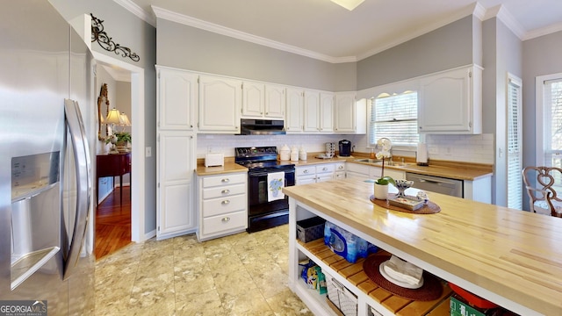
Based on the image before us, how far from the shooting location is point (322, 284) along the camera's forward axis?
1.62 meters

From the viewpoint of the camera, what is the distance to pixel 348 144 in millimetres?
4383

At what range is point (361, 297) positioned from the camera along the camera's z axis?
1179 millimetres

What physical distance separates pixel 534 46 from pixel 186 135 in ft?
16.6

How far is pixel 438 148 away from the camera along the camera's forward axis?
3209 millimetres

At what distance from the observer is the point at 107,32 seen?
2295 millimetres

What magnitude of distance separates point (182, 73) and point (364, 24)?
8.37 ft

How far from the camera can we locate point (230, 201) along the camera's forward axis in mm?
2879

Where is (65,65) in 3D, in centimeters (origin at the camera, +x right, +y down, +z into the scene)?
(-86, -37, 88)

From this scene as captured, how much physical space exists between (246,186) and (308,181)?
1.10 metres

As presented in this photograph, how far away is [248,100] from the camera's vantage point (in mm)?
3316

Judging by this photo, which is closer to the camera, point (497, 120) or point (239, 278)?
point (239, 278)

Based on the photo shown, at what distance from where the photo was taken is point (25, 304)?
2.18 ft

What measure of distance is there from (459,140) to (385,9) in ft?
6.46

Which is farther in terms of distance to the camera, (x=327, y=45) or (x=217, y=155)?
(x=327, y=45)

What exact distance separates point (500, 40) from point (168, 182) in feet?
14.8

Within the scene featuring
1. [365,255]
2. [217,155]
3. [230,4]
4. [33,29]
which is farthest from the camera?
[217,155]

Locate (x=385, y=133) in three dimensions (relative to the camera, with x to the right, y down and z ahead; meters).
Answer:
(1.94, -0.45, 4.06)

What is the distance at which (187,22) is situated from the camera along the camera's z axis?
2.86m

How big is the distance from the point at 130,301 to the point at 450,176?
3335 millimetres

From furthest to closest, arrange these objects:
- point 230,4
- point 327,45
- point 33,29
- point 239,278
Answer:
1. point 327,45
2. point 230,4
3. point 239,278
4. point 33,29

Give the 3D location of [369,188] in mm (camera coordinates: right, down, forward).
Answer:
(733, 252, 1827)

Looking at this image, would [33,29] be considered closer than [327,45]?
Yes
